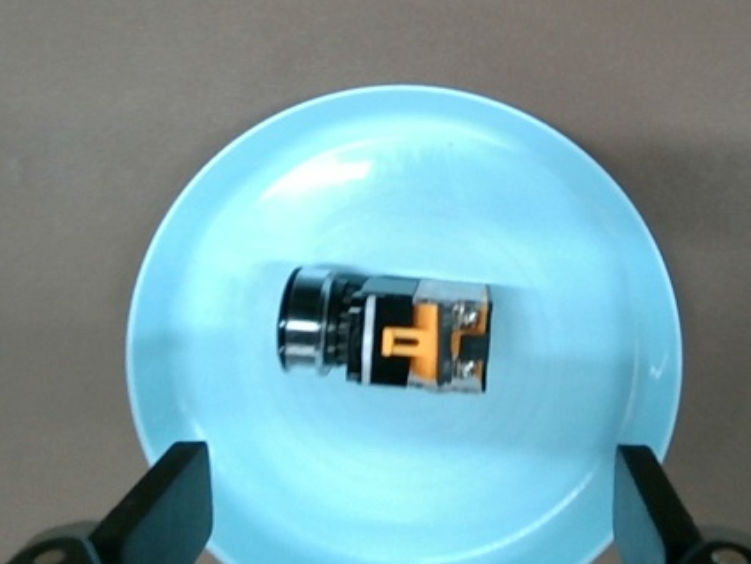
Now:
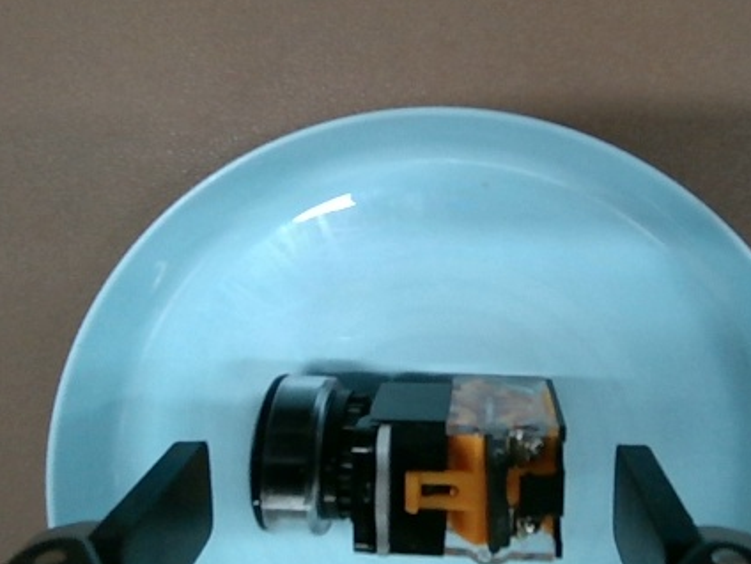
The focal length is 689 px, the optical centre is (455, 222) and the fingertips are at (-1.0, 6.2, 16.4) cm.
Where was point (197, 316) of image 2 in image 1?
[238, 227]
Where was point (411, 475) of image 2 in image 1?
[387, 330]
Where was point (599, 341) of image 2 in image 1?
[525, 259]
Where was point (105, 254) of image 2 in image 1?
[173, 181]
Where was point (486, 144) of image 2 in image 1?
[453, 115]
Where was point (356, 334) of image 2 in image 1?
[353, 244]
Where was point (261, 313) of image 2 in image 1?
[284, 226]
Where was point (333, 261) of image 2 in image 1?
[339, 192]
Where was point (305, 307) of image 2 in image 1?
[318, 223]
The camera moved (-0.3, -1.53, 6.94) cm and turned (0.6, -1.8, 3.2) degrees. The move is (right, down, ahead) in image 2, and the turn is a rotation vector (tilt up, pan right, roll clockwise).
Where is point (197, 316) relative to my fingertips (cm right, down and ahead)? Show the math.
In image 1: (238, 227)
Lens distortion: small
With the camera's turn undone = (238, 227) rotated by (-0.6, 1.8, -3.2) degrees = (262, 246)
Disparity in y = 246 - 316 = -70 px
Pixels from centre = 246 - 222 = 24 px
Depth = (focal length × move down - pixels from centre × move ahead) / disparity = (689 × (-1.53) - 24 × 6.94) / (-70) = (-1054.17 - 166.56) / (-70) = -1220.73 / (-70) = 17.4 cm
Right of the camera = (x - centre x) × depth / focal length = (197 - 455) × 17.4 / 689 = -6.5 cm
Down from the camera = (y - centre y) × depth / focal length = (316 - 222) × 17.4 / 689 = 2.4 cm
From the fingertips = (right, down, depth) - fingertips = (-6.5, 2.4, 17.4) - (-1.0, 6.2, 16.4) = (-5.5, -3.8, 1.0) cm
Between the fingers? no
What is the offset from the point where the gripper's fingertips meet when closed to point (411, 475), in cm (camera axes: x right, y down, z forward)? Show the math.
In image 1: (387, 330)
Lens distortion: small
With the camera's turn undone = (387, 330) rotated by (-0.6, 1.8, -3.2) degrees = (415, 340)
Disparity in y = 340 - 475 = -135 px
Pixels from centre = 340 - 222 = 118 px
Depth = (focal length × move down - pixels from centre × move ahead) / disparity = (689 × (-1.53) - 118 × 6.94) / (-135) = (-1054.17 - 818.92) / (-135) = -1873.09 / (-135) = 13.9 cm
Right of the camera = (x - centre x) × depth / focal length = (411 - 455) × 13.9 / 689 = -0.9 cm
Down from the camera = (y - centre y) × depth / focal length = (475 - 222) × 13.9 / 689 = 5.1 cm
From the fingertips = (right, down, depth) - fingertips = (-0.9, 5.1, 13.9) - (-1.0, 6.2, 16.4) = (0.1, -1.1, -2.5) cm
Between the fingers? maybe
